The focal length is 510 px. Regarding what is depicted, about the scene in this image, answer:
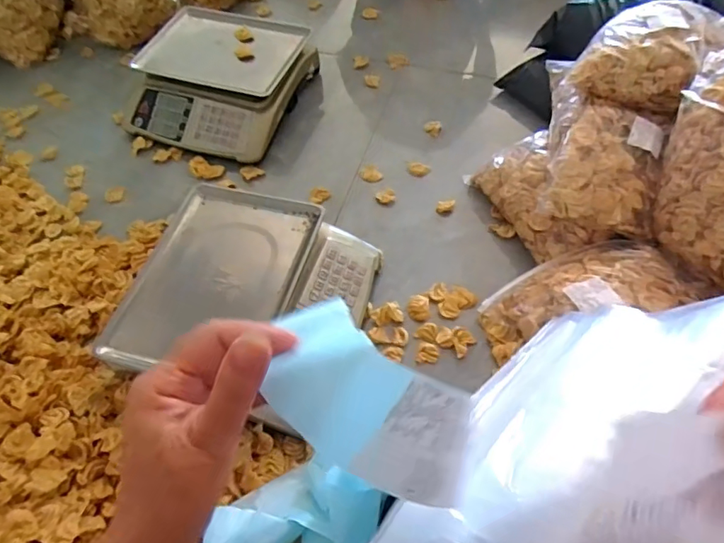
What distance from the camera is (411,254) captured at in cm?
93.2

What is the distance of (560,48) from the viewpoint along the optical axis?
1.07 m

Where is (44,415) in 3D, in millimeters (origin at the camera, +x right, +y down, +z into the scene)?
(-454, 206, 727)

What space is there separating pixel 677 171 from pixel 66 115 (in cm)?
124.5

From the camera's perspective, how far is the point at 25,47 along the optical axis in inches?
49.35

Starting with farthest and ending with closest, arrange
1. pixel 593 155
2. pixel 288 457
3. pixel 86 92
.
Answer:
pixel 86 92 > pixel 593 155 > pixel 288 457

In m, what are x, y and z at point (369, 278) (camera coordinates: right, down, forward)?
(0.013, 0.011, 0.858)

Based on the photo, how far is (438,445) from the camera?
25.9cm

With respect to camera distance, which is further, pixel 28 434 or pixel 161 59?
pixel 161 59

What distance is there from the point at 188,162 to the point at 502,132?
0.69 m

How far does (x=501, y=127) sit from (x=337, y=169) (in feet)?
1.38

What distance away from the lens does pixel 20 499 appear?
2.118ft

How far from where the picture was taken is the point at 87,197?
1.05 m

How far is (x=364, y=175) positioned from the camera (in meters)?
1.02

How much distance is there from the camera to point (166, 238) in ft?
2.79

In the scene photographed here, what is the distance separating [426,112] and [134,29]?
0.78m

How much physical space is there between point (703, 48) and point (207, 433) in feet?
3.19

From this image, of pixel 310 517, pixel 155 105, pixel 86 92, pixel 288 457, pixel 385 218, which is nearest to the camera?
pixel 310 517

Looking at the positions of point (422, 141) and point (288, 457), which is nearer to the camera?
point (288, 457)

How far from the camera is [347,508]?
2.005 ft

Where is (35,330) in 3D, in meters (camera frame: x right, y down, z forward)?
(-0.534, 0.097, 0.829)

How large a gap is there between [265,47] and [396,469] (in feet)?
3.56

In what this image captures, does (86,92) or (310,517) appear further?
(86,92)
